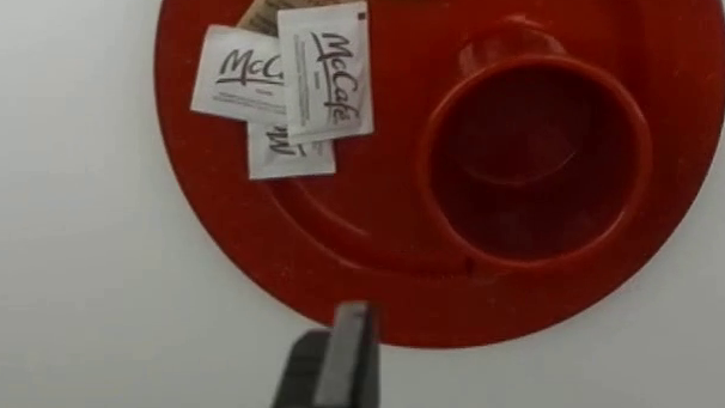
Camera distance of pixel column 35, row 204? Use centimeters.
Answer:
46.2 centimetres
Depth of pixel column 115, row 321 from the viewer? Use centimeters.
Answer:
48.3 centimetres
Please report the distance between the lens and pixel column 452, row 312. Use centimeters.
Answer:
44.8 centimetres
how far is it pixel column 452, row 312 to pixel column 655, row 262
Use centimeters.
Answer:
10.8 centimetres
